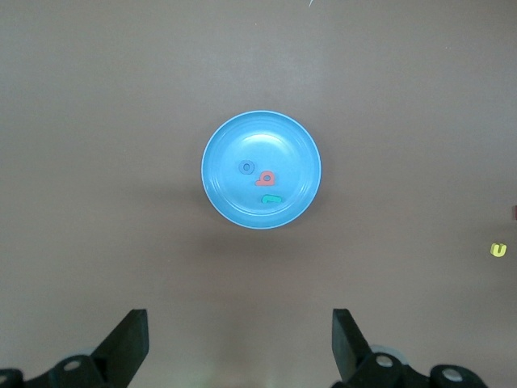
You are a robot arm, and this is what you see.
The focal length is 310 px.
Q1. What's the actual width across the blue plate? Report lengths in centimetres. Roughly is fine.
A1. 20 centimetres.

